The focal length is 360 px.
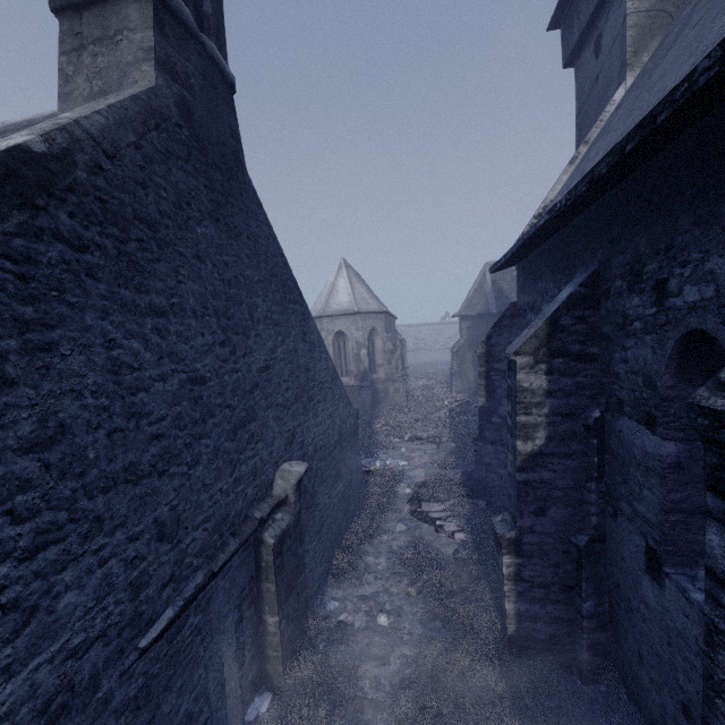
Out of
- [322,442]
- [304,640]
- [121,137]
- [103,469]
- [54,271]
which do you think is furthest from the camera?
[322,442]

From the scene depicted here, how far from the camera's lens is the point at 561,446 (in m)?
5.48

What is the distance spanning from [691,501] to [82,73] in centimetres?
847

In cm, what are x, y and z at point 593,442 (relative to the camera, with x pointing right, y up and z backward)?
(337, -117, -529)

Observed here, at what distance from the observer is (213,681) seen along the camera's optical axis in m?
4.27

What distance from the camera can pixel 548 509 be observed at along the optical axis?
219 inches

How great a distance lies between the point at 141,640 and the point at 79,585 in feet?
3.32

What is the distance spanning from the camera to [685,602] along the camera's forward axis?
12.3ft

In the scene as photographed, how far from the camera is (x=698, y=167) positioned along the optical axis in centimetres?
327

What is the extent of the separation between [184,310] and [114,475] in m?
1.89

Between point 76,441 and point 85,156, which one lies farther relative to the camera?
point 85,156

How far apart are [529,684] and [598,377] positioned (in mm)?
4527

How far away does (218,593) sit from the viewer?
4492 mm

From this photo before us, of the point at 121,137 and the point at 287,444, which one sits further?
the point at 287,444

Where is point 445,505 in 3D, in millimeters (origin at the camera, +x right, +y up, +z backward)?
(2518, -4333, -10961)

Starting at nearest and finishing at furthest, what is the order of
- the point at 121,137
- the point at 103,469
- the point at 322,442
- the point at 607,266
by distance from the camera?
the point at 103,469 < the point at 121,137 < the point at 607,266 < the point at 322,442

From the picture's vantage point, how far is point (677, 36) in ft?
20.0

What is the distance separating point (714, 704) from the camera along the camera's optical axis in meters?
1.90

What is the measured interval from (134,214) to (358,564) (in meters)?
8.51

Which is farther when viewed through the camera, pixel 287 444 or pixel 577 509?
pixel 287 444

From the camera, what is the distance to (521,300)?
947cm

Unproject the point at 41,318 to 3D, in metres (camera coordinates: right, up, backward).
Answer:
(-2.22, 0.30, -2.50)

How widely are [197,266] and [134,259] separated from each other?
109cm
